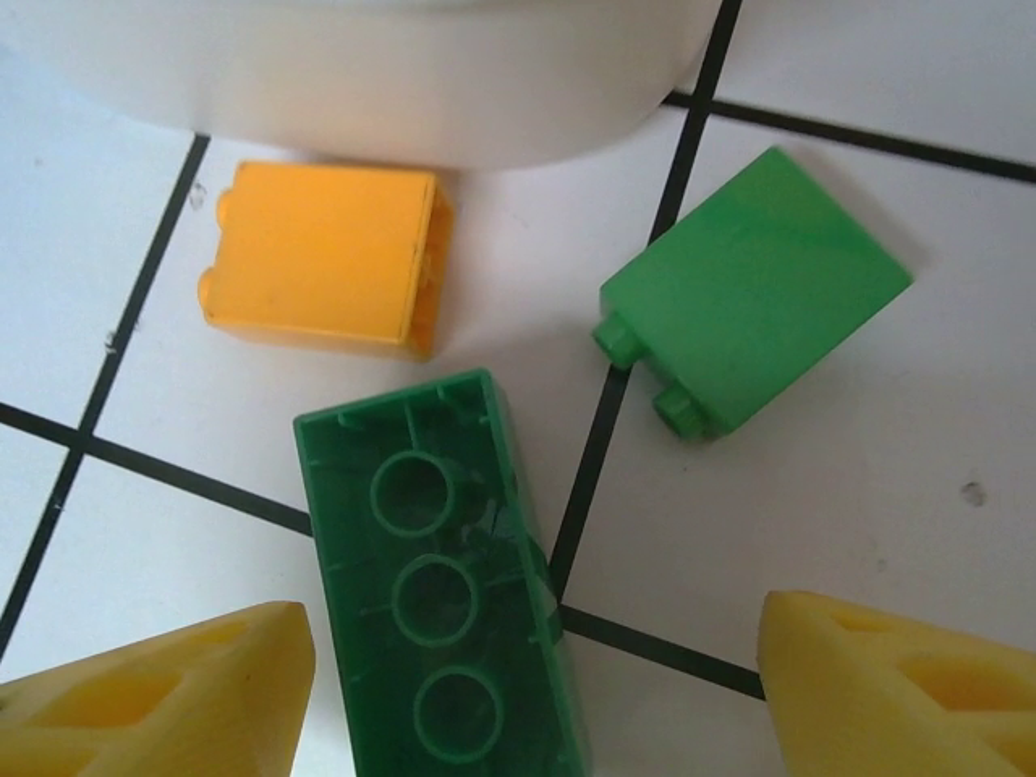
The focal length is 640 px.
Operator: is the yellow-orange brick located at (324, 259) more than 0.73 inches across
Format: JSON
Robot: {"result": true}
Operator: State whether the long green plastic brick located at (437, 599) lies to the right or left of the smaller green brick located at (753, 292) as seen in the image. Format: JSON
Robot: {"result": "left"}
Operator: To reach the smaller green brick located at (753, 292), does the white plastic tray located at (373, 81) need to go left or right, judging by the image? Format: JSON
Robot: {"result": "right"}
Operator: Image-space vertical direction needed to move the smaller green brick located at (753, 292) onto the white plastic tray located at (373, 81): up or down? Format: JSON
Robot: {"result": "up"}
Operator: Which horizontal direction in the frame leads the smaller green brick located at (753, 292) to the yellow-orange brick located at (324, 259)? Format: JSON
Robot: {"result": "left"}
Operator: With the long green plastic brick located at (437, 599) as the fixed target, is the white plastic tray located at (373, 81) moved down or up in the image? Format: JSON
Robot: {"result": "down"}
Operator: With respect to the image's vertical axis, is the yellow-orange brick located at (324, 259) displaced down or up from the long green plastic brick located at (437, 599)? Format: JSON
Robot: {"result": "up"}
